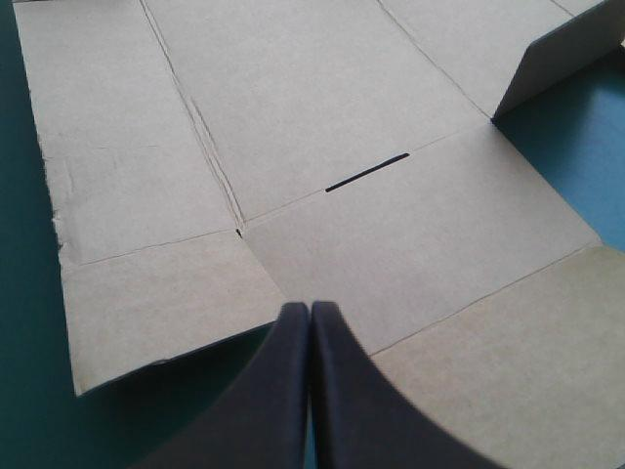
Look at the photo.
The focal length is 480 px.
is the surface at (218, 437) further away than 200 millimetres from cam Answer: no
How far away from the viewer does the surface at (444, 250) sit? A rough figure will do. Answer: 273 millimetres
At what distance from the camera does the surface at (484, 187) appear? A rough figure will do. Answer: 292 millimetres
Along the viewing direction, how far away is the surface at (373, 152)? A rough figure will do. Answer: 317 millimetres
